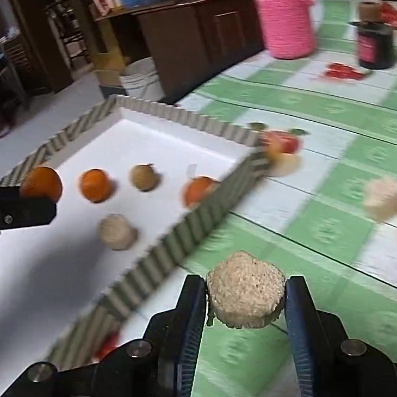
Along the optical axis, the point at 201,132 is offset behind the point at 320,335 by 9.7 in.
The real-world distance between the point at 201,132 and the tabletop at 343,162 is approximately 5.4 in.
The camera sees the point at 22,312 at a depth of 9.5 in.
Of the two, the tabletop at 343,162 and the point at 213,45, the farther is the point at 213,45.
